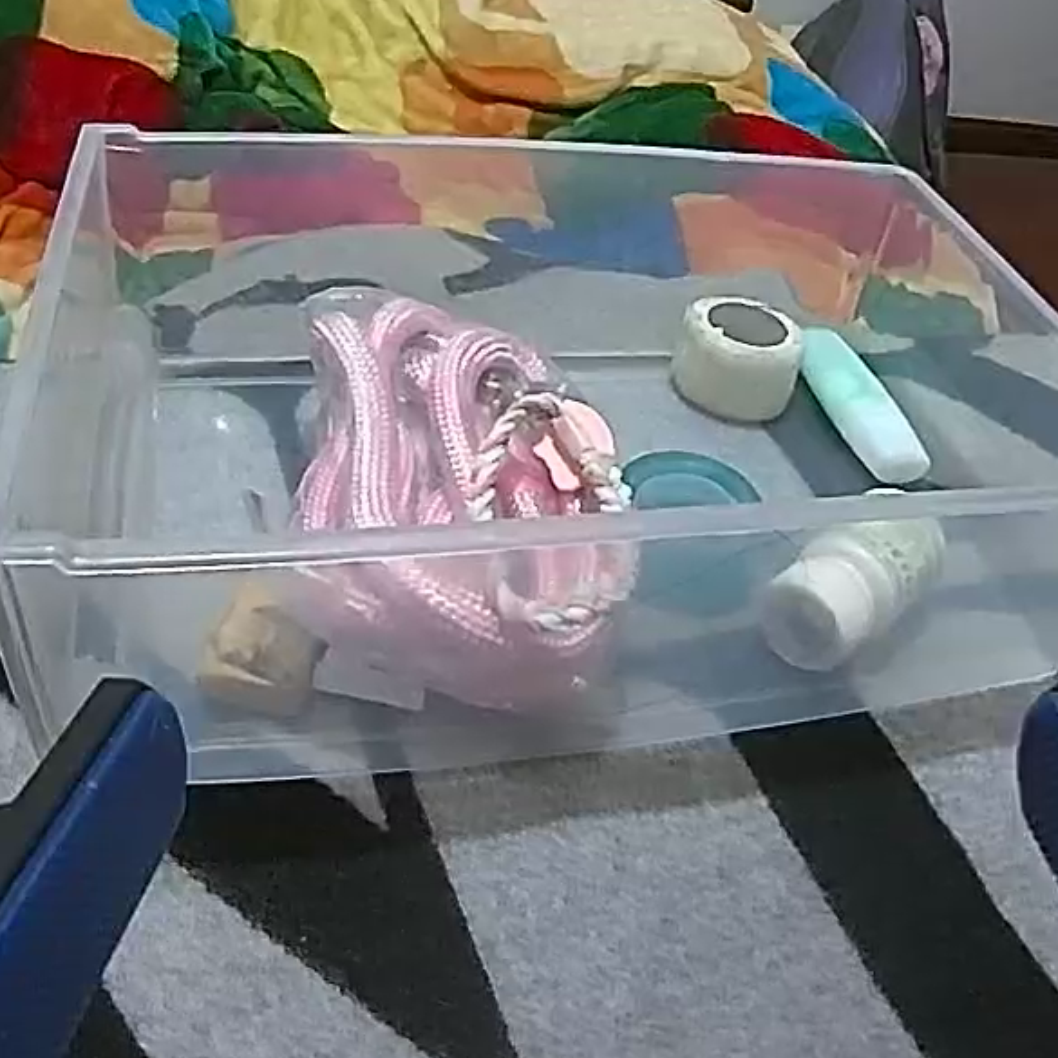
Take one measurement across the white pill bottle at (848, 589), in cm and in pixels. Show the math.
Real size ≈ 3.9 cm
Opposite edges: (771, 644), (929, 534)
Size in pixels = √((929 - 771)² + (644 - 534)²) = 193 px
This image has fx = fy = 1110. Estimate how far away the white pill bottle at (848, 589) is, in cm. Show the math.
Distance = focal length · real size / size in pixels = 1110 · 3.9 / 193 = 22.4 cm
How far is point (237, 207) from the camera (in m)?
0.294
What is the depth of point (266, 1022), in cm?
17.2
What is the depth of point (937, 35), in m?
1.778
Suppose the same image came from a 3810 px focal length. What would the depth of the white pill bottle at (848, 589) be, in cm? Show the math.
Distance = focal length · real size / size in pixels = 3810 · 3.9 / 193 = 77.0 cm
